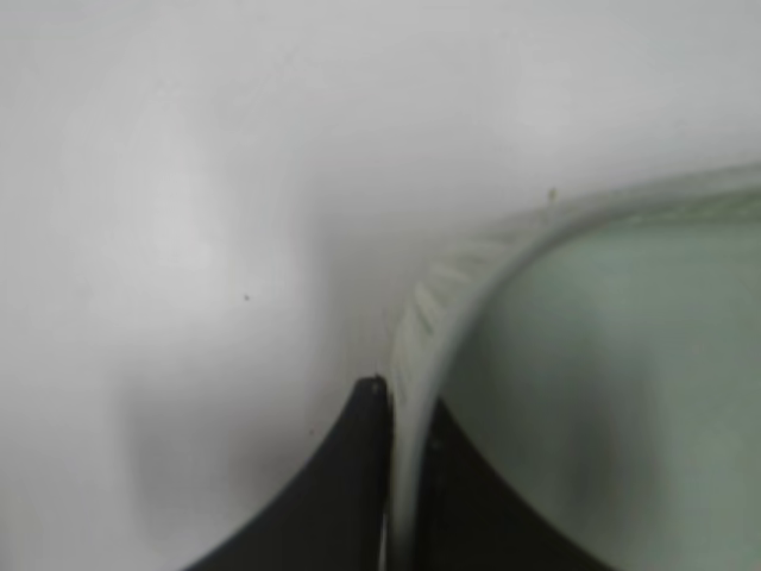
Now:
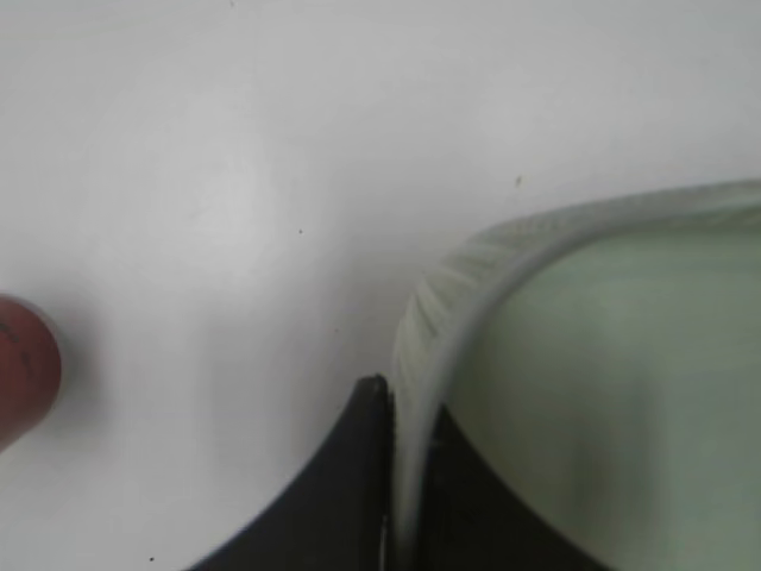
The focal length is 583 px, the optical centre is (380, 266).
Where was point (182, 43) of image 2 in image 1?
[61, 40]
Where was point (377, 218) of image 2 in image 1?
[374, 276]
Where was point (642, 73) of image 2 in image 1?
[753, 36]
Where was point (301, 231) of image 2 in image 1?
[264, 304]
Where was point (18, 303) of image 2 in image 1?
out of view
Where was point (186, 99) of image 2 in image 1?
[74, 124]
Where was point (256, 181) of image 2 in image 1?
[191, 237]
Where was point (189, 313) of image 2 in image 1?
[109, 436]
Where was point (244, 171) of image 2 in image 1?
[172, 225]
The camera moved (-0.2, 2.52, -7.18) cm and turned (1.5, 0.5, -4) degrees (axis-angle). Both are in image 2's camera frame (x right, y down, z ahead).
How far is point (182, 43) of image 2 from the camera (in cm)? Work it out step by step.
In image 1: (61, 40)
Lens distortion: small
With the camera's turn undone = (61, 40) rotated by (-1.5, -0.5, 4) degrees = (74, 35)
Disparity in x = 74 - 182 = -108 px
Pixels from centre = 74 - 380 = -306 px
Depth = (focal length * move right - pixels from centre * move ahead) / disparity = (583 * (-0.2) - (-306) * (-7.18)) / (-108) = (-116.6 - 2197.08) / (-108) = -2313.68 / (-108) = 21.4 cm
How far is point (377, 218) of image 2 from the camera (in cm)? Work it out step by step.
In image 1: (374, 276)
Lens distortion: small
With the camera's turn undone = (374, 276) rotated by (-1.5, -0.5, 4) degrees = (368, 291)
Disparity in y = 291 - 218 = 73 px
Pixels from centre = 291 - 266 = 25 px
Depth = (focal length * move down - pixels from centre * move ahead) / disparity = (583 * 2.52 - 25 * (-7.18)) / 73 = (1469.16 - (-179.5)) / 73 = 1648.66 / 73 = 22.6 cm
